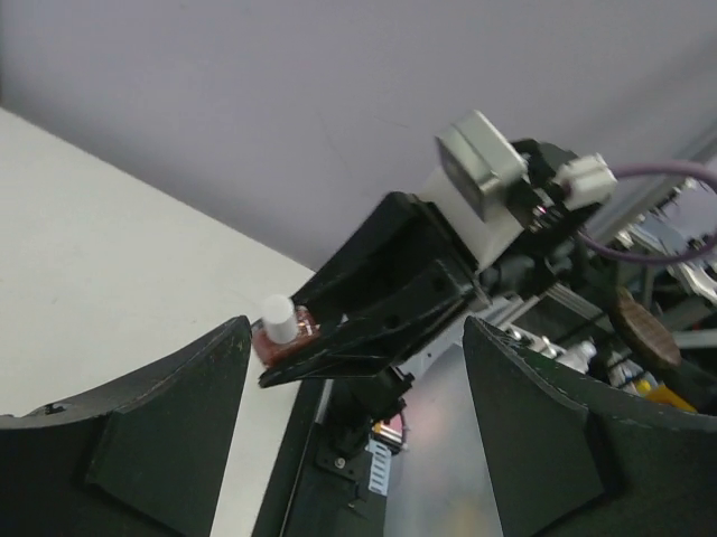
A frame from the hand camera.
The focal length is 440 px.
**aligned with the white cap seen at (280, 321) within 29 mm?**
No

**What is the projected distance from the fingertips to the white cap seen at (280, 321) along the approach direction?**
Approx. 36 mm

